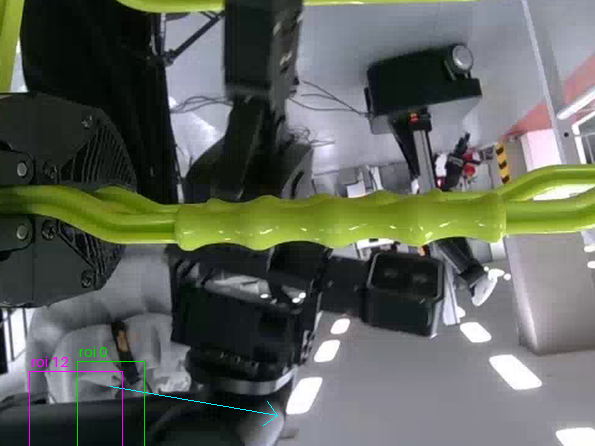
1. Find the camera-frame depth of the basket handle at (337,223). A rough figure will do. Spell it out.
fifteen centimetres
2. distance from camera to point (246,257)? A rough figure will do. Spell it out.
thirty centimetres
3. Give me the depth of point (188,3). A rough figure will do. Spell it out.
thirty-six centimetres
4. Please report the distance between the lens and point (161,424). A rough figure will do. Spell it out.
thirty-two centimetres
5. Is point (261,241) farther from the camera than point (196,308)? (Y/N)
N
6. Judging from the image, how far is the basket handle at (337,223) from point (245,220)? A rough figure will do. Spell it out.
three centimetres
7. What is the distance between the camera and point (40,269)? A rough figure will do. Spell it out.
fourteen centimetres
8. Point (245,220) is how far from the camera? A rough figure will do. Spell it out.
fifteen centimetres
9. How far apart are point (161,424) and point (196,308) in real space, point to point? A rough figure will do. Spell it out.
eight centimetres
